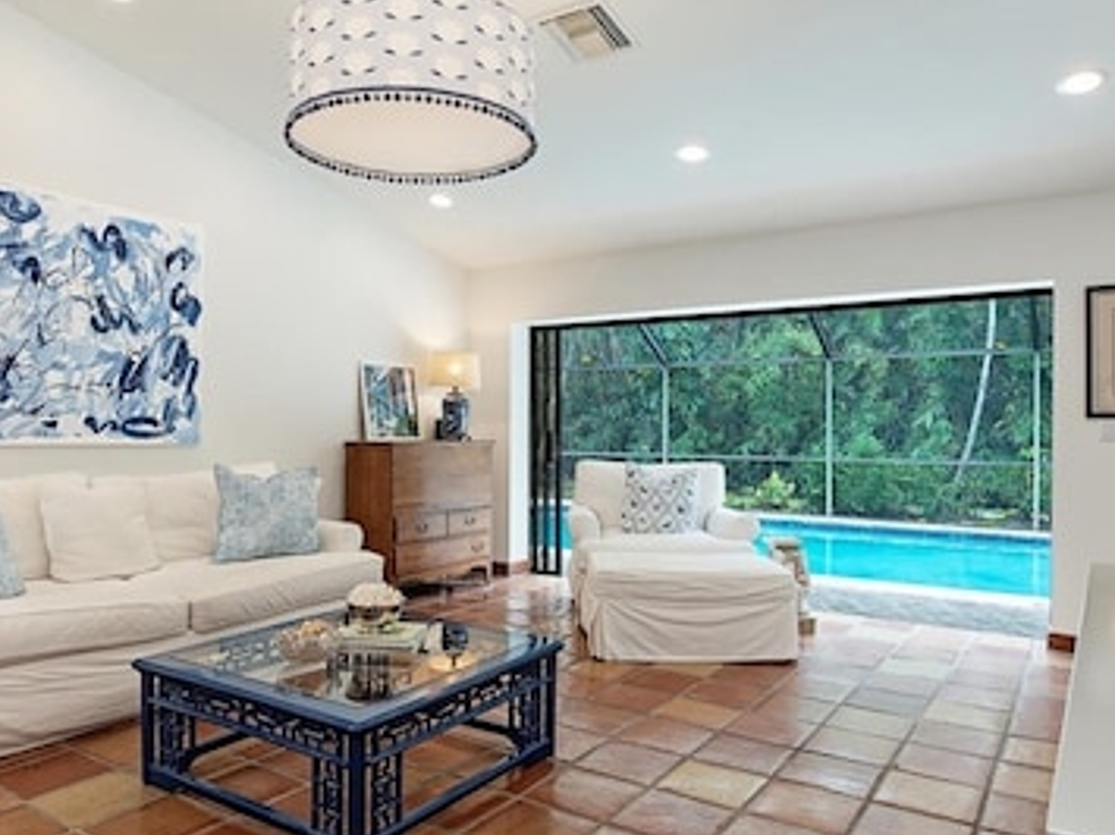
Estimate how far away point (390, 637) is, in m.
2.80
